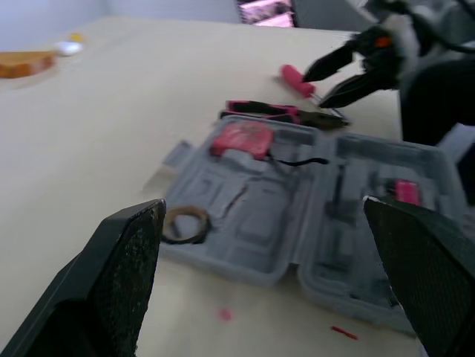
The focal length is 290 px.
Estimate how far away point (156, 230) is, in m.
0.094
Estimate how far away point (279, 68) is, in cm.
50.8
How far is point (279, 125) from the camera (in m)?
0.347
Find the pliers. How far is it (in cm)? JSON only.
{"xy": [291, 114], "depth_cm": 37.4}
